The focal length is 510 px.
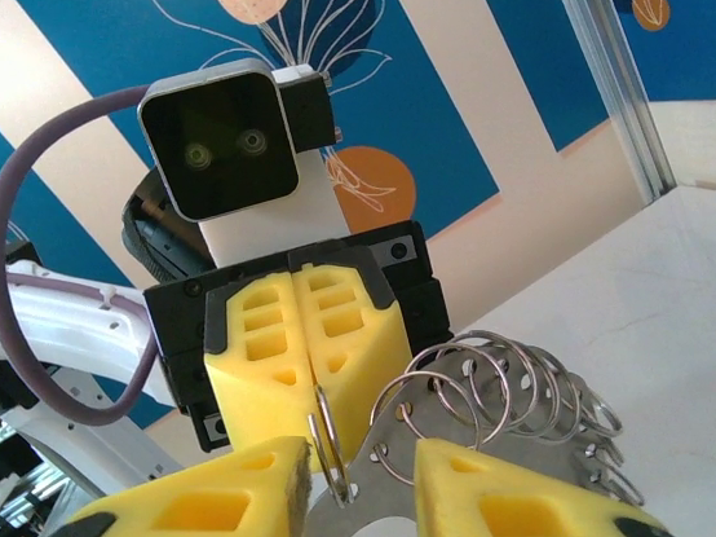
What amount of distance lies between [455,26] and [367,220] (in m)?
0.30

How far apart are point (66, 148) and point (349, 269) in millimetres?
663

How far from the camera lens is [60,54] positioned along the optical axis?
2.087 feet

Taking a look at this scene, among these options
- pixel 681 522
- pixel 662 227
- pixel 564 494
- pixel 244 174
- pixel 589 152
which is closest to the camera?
pixel 564 494

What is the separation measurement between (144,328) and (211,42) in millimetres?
481

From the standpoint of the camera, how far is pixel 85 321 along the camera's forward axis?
33.0cm

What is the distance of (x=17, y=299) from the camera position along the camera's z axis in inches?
13.77

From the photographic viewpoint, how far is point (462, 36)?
28.39 inches

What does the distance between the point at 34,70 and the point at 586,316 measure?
2.512ft

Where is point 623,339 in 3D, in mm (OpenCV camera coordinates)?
(304, 82, 578)

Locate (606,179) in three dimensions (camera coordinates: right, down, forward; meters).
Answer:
(0.403, -0.144, 0.824)

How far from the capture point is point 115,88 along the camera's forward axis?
0.66m

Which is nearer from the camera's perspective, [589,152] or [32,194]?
[32,194]

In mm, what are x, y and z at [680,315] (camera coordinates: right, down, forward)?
(360, 52, 563)

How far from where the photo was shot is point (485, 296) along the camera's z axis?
84.0cm

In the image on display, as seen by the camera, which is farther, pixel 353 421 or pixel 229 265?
pixel 229 265

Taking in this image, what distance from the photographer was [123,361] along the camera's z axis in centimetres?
31.6

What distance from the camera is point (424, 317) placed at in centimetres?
18.4

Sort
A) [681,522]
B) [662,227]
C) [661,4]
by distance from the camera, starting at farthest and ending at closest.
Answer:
[662,227] > [661,4] > [681,522]

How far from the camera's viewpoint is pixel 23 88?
640 millimetres

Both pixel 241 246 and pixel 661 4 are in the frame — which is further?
pixel 661 4

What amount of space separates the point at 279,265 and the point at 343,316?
48mm

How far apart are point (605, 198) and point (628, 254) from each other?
161mm
